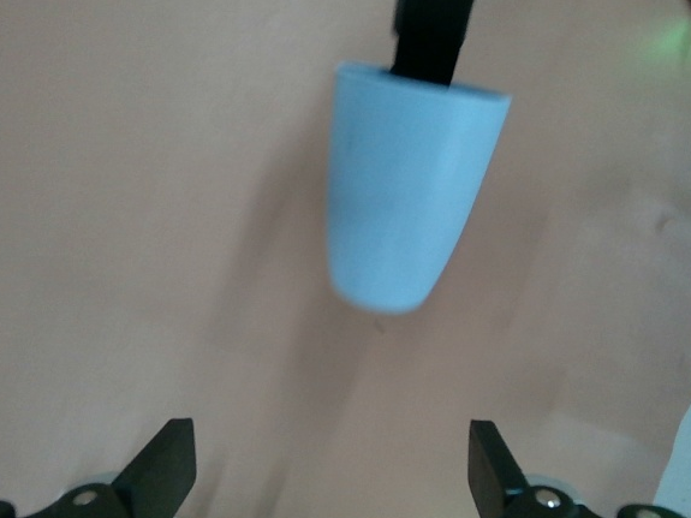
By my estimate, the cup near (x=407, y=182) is 19.4 cm from the camera.
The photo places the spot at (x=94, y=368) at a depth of 51.4 cm.
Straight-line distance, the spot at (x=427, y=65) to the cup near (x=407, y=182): 6.0 cm.
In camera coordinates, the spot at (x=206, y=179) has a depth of 53.9 cm.
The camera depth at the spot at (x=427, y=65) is 21.2 cm.
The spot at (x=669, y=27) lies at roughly 67.3 cm from the camera.
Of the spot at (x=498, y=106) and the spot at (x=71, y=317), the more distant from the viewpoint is the spot at (x=71, y=317).
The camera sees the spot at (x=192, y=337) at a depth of 53.6 cm.
